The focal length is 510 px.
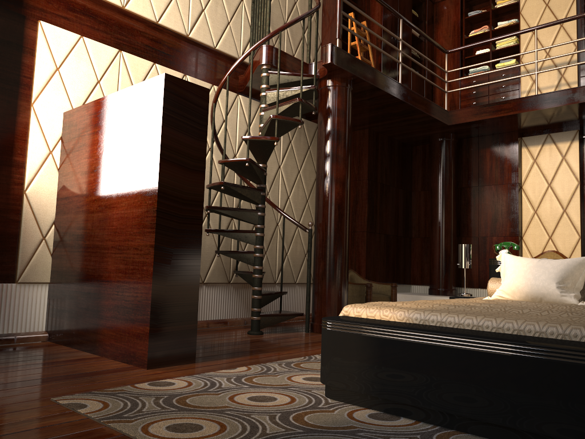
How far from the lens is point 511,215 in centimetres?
580

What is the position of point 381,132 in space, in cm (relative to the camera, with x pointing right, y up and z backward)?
(107, 105, -611)

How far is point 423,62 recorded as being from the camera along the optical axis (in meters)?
6.73

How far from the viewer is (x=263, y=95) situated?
4205 mm

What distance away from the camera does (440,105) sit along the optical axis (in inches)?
263

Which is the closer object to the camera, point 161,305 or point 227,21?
point 161,305

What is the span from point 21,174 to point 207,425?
7.97ft

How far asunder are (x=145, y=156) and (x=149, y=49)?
180 cm

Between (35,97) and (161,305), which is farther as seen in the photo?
(35,97)

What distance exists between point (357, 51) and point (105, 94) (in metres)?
2.82

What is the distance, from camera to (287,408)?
191 centimetres

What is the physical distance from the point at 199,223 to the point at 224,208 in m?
1.16

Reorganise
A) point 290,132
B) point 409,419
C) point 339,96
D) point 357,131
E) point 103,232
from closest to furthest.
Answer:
point 409,419 → point 103,232 → point 339,96 → point 290,132 → point 357,131

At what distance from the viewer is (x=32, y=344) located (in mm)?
3201

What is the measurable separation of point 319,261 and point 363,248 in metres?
1.64

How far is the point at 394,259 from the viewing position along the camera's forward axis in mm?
6277

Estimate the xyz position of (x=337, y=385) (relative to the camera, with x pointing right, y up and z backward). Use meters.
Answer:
(0.18, -0.66, -2.03)

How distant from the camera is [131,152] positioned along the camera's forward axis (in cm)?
286

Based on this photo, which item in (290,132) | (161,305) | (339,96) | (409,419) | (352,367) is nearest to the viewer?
(409,419)

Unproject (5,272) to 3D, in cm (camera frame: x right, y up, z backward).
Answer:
(-183, -34, -323)

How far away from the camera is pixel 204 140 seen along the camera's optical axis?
114 inches

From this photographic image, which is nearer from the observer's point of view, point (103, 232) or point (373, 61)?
point (103, 232)

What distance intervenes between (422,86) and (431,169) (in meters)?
1.21
